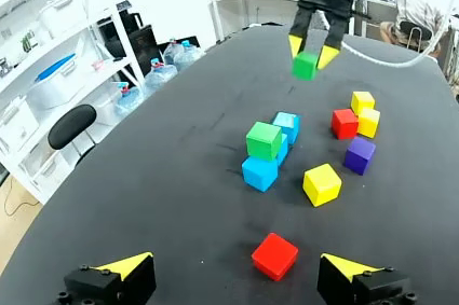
The real-world width of the blue cube at 259,171 is close to 39 mm.
The z-distance from the camera to the blue cube at 259,171 is 245 mm.
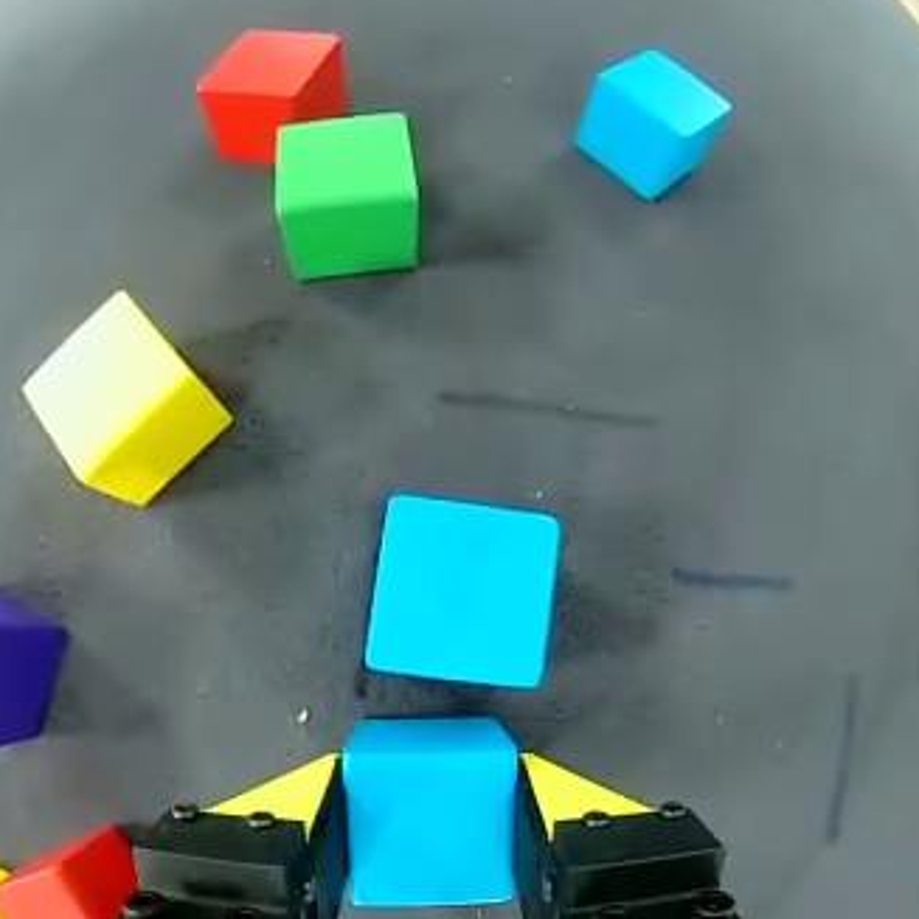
The z-distance from the camera to the yellow cube at 116,400 is 98 mm.
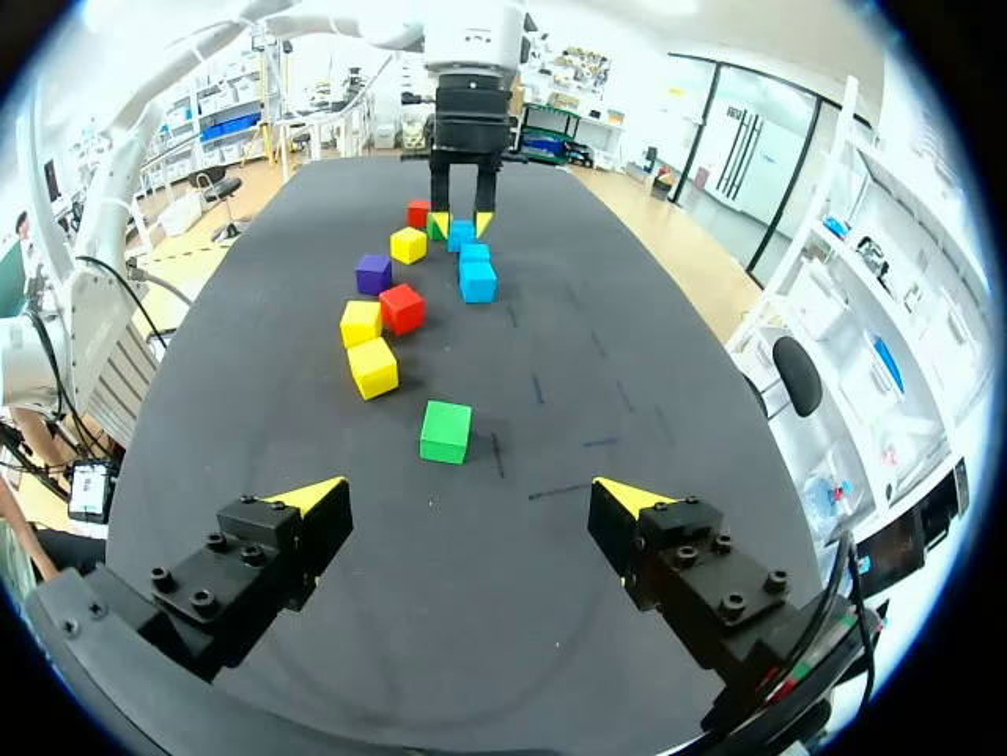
The z-distance from the camera to the blue cube at 477,274 is 323 mm.
